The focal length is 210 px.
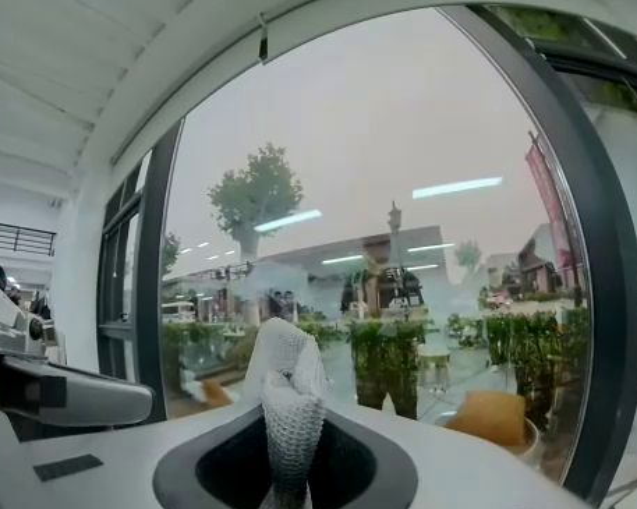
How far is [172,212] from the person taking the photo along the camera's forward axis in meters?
1.03

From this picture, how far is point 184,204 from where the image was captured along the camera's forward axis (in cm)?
101.2

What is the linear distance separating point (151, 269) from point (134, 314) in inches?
9.56

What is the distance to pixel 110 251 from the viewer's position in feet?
3.93

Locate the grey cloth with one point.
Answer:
(286,407)

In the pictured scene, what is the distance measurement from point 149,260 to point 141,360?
51.0 centimetres

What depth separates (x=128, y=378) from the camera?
1019 millimetres

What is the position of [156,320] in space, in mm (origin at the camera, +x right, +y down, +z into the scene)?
(-822, 310, 855)

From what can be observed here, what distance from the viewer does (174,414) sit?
0.76 m

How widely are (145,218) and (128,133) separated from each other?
101.3cm

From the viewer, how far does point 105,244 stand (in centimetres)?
122.5

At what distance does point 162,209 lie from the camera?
39.57 inches

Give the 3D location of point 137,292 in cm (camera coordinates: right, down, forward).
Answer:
(-87.1, 15.3, 79.4)

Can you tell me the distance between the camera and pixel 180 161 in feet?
3.62
